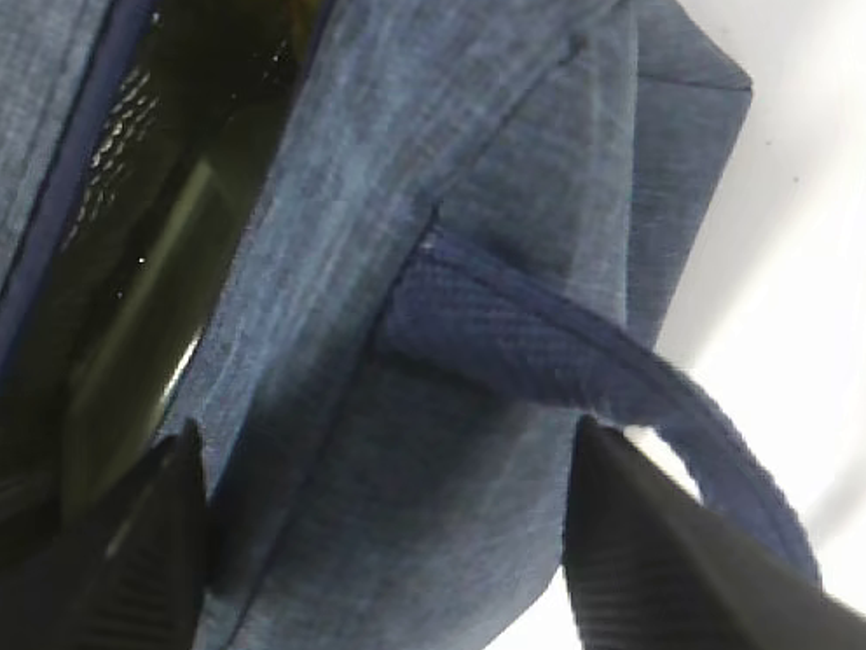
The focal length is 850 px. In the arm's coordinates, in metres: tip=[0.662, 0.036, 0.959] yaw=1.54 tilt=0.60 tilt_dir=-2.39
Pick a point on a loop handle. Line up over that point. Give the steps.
Loop handle: at (580, 357)
Going straight down, the gripper lands at: (383, 489)
Gap right in the picture ≈ 0.028 m
Gap up in the picture ≈ 0.020 m
Picture right, in the arm's axes = (cos(yaw), sin(yaw)) = (cos(1.54), sin(1.54)) = (0.031, 1.000)
Picture up, in the arm's axes = (-sin(yaw), cos(yaw)) = (-1.000, 0.031)
Move = gap right × picture right + gap up × picture up = 0.028 × (0.031, 1.000) + 0.020 × (-1.000, 0.031) = (-0.019, 0.029) m
New position = tip + move = (0.662, 0.036) + (-0.019, 0.029) = (0.643, 0.065) m
Length of the move = √((-0.019)² + 0.029²) = 0.035 m
Lined up before moving (within 0.02 m)? 0.035 ≥ 0.02, so no
